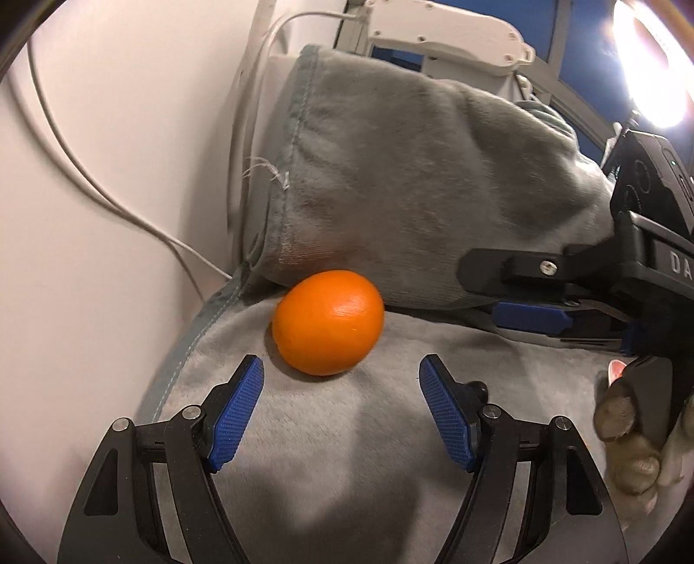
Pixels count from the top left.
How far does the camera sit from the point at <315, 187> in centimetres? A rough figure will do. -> 15 cm.
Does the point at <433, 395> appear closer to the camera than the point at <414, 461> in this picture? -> Yes.
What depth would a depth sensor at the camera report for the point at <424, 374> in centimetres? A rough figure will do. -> 11 cm.
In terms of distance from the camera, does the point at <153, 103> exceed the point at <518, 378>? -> No.
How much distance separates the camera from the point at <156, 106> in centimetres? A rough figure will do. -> 8 cm.
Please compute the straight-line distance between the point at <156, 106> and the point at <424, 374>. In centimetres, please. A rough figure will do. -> 17 cm.
